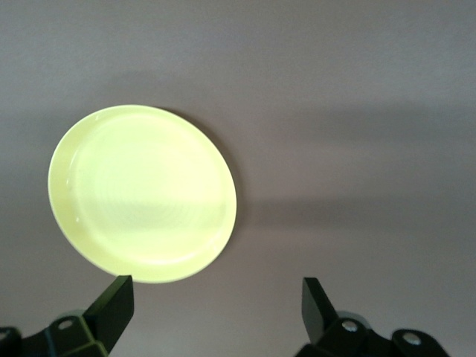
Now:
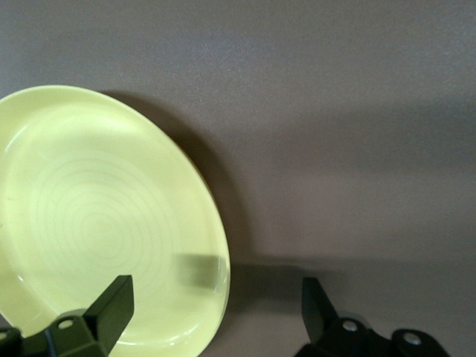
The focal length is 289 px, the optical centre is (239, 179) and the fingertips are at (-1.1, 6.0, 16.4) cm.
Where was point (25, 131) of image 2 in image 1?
[97, 132]
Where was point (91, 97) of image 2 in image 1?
[146, 110]
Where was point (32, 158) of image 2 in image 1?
[100, 147]
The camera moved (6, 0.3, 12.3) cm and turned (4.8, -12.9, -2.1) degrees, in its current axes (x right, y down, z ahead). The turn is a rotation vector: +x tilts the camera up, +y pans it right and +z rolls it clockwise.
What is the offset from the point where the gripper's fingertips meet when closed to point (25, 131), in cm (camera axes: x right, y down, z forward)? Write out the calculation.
Same point in image 1: (97, 132)
Lens distortion: small
Corrected for the turn = (97, 132) rotated by (-4.8, 12.9, 2.1) degrees = (173, 156)
Disparity in x = 173 - 25 = 148 px
Pixels from centre = 173 - 239 = -66 px
Depth = (focal length · move right - pixels from centre · move ahead) / disparity = (289 · 6 - (-66) · 12.3) / 148 = (1734 - (-811.8)) / 148 = 2545.8 / 148 = 17.2 cm
Right of the camera ≈ -12.9 cm
Down from the camera ≈ -2.9 cm
From the fingertips = (right, down, depth) - fingertips = (-12.9, -2.9, 17.2) - (-1.1, 6.0, 16.4) = (-11.8, -8.9, 0.8) cm
If I closed now, would that point be between the fingertips? no
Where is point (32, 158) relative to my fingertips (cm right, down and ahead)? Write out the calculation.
Same point in image 1: (100, 147)
Lens distortion: small
Corrected for the turn = (100, 147) rotated by (-4.8, 12.9, 2.1) degrees = (175, 169)
Disparity in x = 175 - 32 = 143 px
Pixels from centre = 175 - 239 = -64 px
Depth = (focal length · move right - pixels from centre · move ahead) / disparity = (289 · 6 - (-64) · 12.3) / 143 = (1734 - (-787.2)) / 143 = 2521.2 / 143 = 17.6 cm
Right of the camera ≈ -12.8 cm
Down from the camera ≈ -1.3 cm
From the fingertips = (right, down, depth) - fingertips = (-12.8, -1.3, 17.6) - (-1.1, 6.0, 16.4) = (-11.7, -7.3, 1.2) cm
If I closed now, would that point be between the fingertips? no
